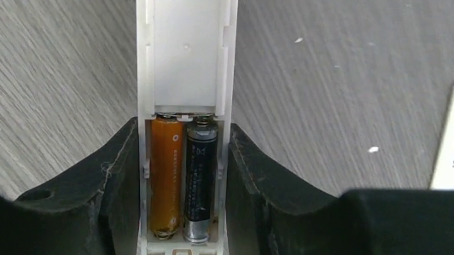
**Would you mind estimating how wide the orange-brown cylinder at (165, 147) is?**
1.0 cm.

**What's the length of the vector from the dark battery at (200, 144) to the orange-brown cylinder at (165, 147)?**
1.1 cm.

